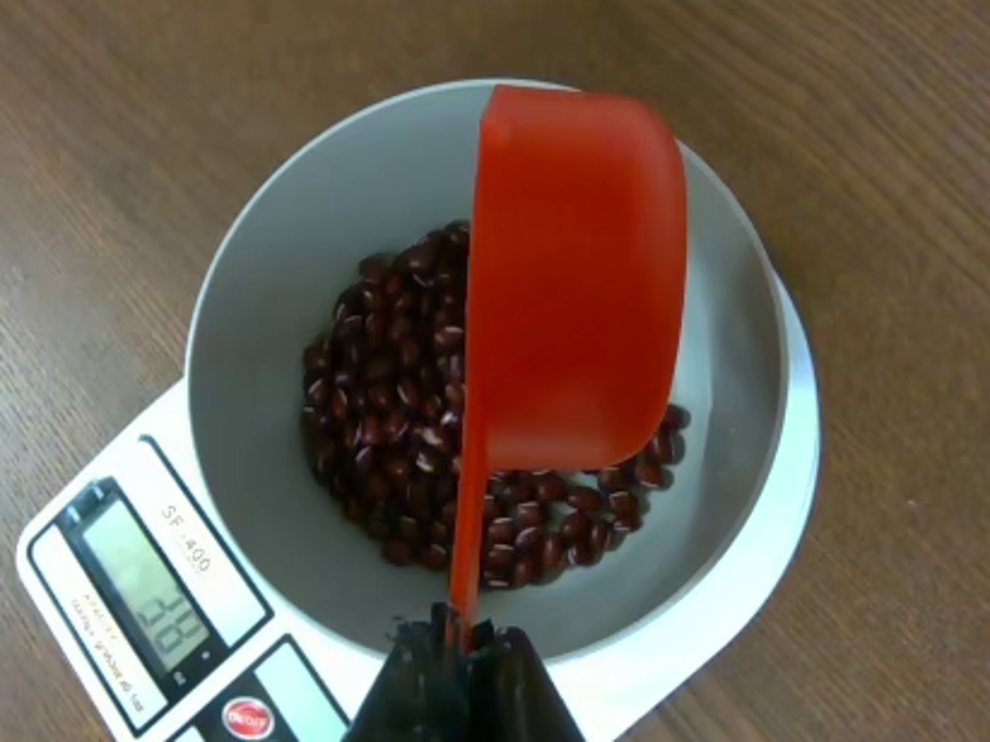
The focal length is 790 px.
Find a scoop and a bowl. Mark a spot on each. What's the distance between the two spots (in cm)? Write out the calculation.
Scoop: at (576, 246), depth ≈ 10.3 cm
Bowl: at (374, 184), depth ≈ 18.5 cm
Difference in the image plane ≈ 4.7 cm
Depth difference = 18.5 - 10.3 = 8.2 cm
Total distance = √(difference in the image plane² + depth difference²) = √(4.7² + 8.2²) = 9.5 cm
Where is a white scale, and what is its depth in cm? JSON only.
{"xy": [225, 685], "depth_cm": 21.5}
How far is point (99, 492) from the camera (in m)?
0.233
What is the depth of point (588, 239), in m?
0.103
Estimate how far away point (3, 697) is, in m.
0.244
